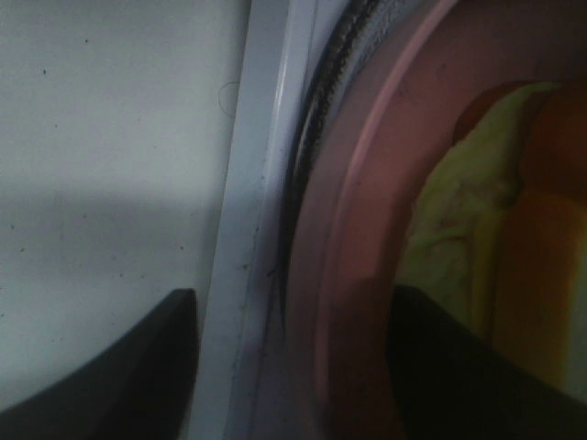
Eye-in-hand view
Question: For the log: distance between the spot at (136, 372) and the spot at (448, 65) (mm)?
Answer: 111

Question: How far away from the viewer does the spot at (215, 367) sit (mm)?
Answer: 144

Question: Assess if the spot at (448, 65) is at a larger distance from the camera than the spot at (472, 402).
Answer: Yes

Question: Checking: how far is the spot at (80, 382) from my camera right now (mm)?
Answer: 75

